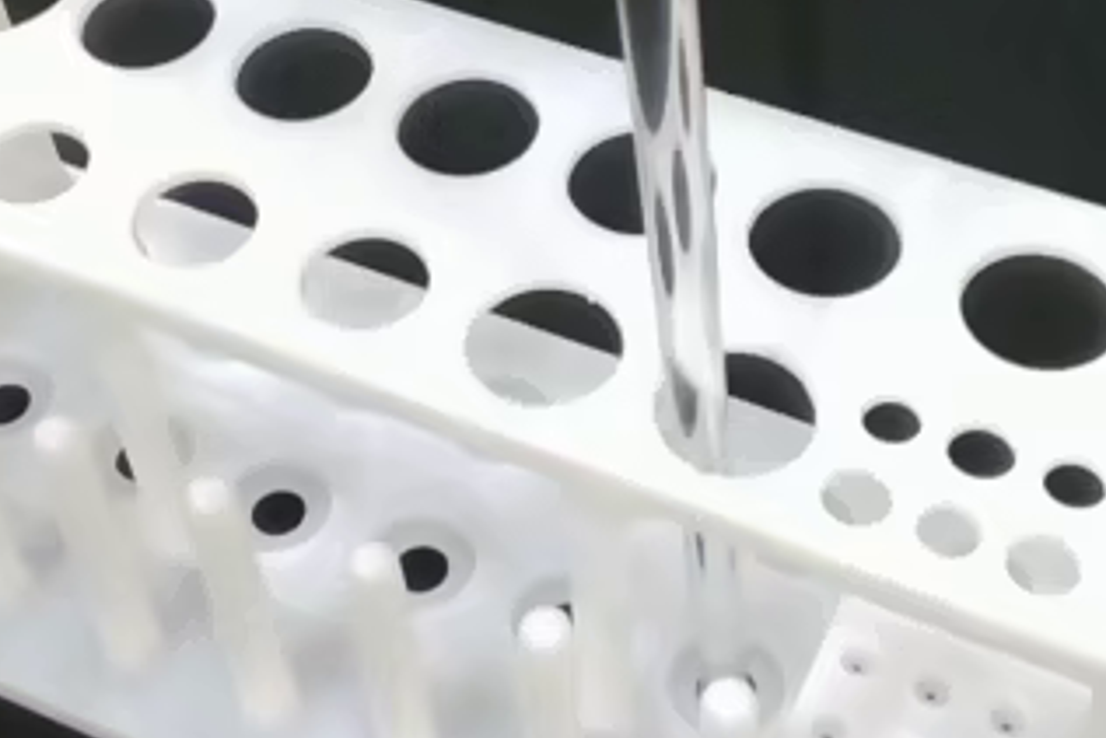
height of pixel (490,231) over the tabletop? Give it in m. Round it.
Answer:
0.09 m
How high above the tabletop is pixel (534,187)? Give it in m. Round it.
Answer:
0.09 m
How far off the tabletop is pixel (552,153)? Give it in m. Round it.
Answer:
0.09 m
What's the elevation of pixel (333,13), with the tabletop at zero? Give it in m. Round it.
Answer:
0.09 m
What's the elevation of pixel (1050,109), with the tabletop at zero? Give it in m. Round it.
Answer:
0.00 m
